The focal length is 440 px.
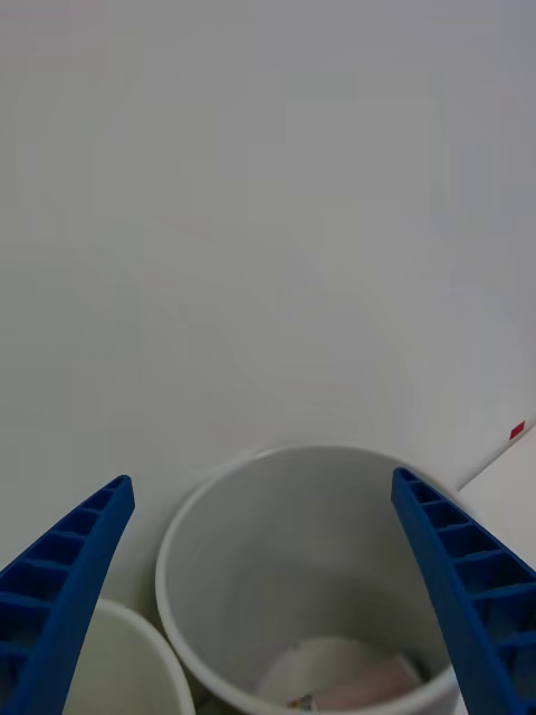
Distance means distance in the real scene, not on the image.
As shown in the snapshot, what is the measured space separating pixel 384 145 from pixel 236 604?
404 millimetres

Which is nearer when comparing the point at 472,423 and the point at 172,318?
the point at 172,318

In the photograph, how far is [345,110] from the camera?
344 mm

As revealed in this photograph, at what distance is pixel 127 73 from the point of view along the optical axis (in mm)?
250

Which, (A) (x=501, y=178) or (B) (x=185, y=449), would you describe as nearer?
(B) (x=185, y=449)

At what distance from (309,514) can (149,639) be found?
0.572 ft

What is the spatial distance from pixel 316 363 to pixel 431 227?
0.187m

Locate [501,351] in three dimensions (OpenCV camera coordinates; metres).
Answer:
(0.314, -0.011, 0.583)

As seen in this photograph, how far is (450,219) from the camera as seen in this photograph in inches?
17.67

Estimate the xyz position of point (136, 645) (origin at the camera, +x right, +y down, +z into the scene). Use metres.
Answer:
(-0.074, 0.162, 0.247)

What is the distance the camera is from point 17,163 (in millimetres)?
231

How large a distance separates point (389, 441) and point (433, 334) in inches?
5.06

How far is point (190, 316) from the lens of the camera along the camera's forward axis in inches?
12.12

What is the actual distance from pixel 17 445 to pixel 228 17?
0.295 metres

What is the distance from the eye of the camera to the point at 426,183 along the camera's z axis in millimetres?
415

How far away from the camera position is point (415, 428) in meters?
0.516

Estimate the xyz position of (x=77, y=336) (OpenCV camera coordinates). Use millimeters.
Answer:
(-115, -14, 266)

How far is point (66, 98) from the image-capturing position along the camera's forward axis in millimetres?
236

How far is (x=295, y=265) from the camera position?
35.0cm

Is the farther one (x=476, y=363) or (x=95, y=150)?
(x=476, y=363)

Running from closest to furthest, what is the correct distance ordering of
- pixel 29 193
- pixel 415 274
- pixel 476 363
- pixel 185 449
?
pixel 29 193, pixel 185 449, pixel 415 274, pixel 476 363

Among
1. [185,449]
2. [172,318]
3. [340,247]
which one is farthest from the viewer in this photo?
[340,247]

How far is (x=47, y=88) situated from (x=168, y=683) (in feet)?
1.030
